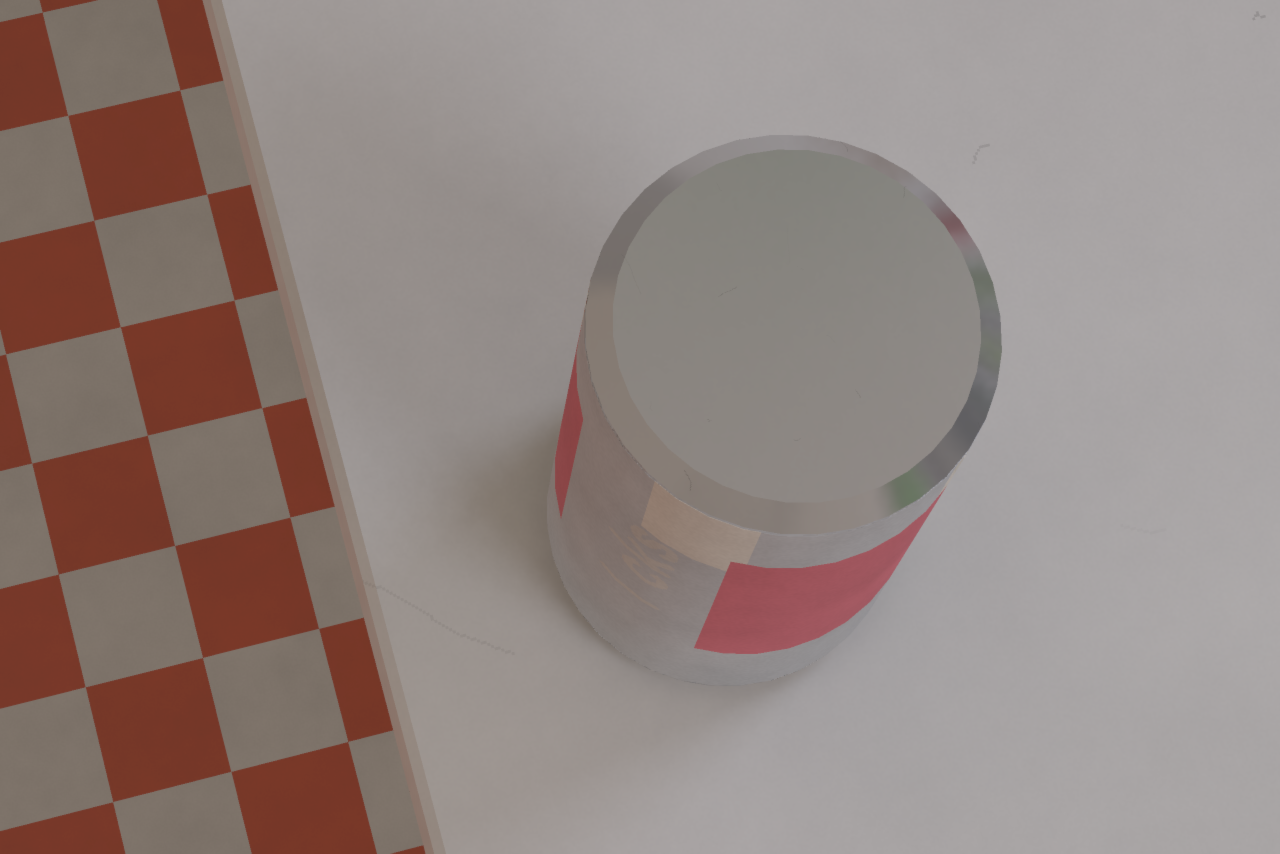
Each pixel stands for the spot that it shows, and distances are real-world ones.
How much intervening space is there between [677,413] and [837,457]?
2.6cm

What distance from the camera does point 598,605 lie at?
2.084 feet

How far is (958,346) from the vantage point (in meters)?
0.548

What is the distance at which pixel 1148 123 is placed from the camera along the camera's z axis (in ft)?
2.275

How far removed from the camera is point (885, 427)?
0.544m

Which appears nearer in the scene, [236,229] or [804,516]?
[804,516]

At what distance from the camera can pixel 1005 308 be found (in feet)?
2.232

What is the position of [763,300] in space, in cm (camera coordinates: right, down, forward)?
(1.9, -2.0, 54.8)

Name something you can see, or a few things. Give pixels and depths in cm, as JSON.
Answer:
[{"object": "can", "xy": [765, 404], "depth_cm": 54.3}]

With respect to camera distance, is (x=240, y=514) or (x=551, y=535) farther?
(x=240, y=514)

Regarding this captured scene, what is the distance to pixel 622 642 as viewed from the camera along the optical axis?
64.4cm

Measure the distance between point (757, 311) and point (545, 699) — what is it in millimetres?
130

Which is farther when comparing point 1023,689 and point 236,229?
point 236,229

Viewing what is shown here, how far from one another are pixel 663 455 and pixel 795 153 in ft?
0.177

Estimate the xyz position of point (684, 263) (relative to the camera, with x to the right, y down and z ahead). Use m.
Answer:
(0.007, -0.026, 0.549)

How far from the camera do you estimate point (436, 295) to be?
0.672 metres

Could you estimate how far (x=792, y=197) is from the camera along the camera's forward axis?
553mm

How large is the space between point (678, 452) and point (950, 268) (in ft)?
0.174
